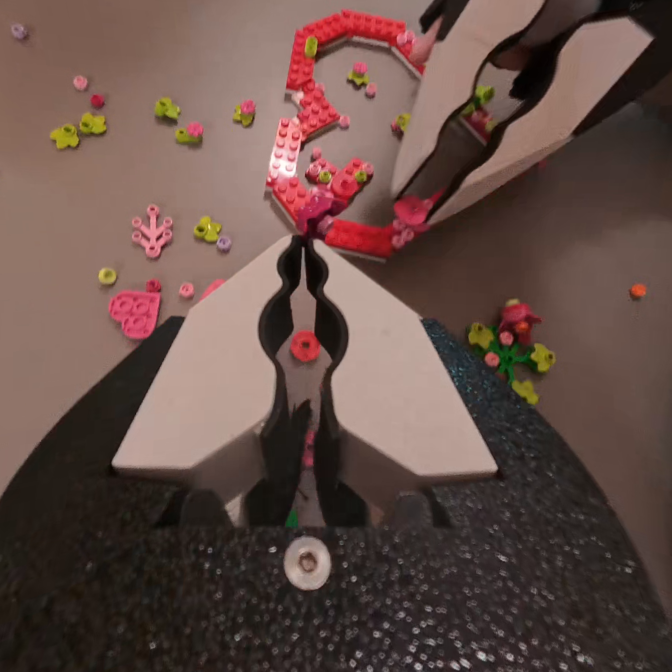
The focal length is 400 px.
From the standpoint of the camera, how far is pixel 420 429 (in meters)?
0.075

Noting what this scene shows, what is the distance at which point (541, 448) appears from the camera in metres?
0.074

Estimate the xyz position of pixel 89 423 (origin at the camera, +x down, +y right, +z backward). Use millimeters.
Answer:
(15, -44, -70)

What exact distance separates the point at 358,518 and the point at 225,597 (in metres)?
0.165

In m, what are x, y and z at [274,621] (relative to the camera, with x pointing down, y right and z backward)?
(0.031, -0.007, -0.049)

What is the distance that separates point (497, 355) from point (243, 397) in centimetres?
19.5

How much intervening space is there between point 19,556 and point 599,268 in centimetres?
31.3

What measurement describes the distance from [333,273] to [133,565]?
0.257 feet

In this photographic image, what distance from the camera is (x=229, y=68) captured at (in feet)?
0.798

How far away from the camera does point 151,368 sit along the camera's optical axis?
8.1 centimetres

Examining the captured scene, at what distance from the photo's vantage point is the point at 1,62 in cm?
20.7

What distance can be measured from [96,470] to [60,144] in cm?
22.5

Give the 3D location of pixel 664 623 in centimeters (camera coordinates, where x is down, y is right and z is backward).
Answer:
(3.3, 3.9, -5.7)

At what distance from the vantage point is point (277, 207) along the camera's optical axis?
230mm

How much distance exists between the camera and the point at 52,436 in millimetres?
68

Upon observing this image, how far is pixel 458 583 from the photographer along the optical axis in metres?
0.054

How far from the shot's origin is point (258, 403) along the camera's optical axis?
76mm
